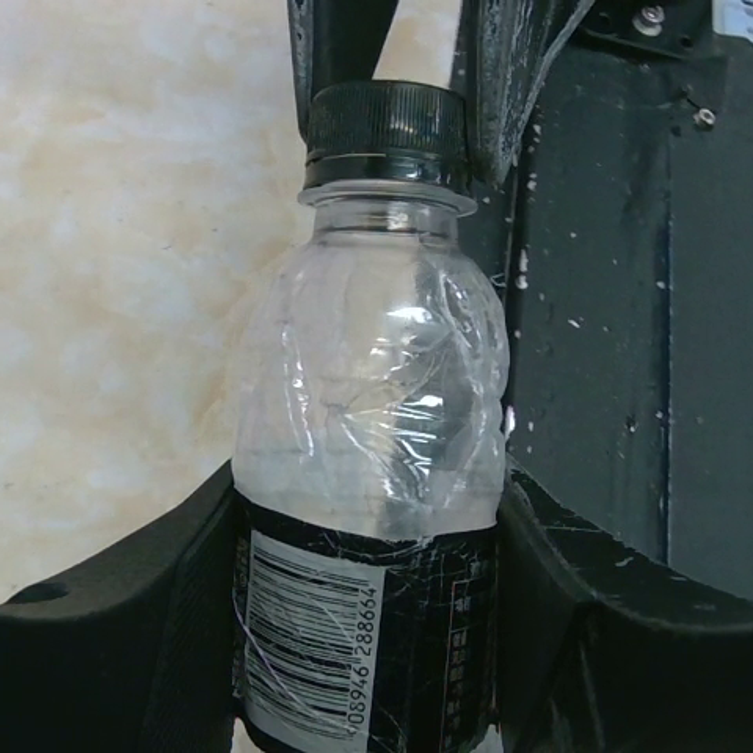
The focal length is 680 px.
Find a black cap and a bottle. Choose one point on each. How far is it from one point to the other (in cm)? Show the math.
Black cap: pixel (386, 132), depth ≈ 10.7 cm
Bottle: pixel (367, 461), depth ≈ 10.1 cm
Gap in the image plane ≈ 5.1 cm
Depth gap = 10.7 - 10.1 = 0.6 cm
Straight-line distance = sqrt(gap in the image plane^2 + depth gap^2) = sqrt(5.1^2 + 0.6^2) = 5.1 cm
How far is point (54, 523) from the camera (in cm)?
21.1
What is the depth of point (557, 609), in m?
0.082
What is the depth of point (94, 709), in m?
0.054
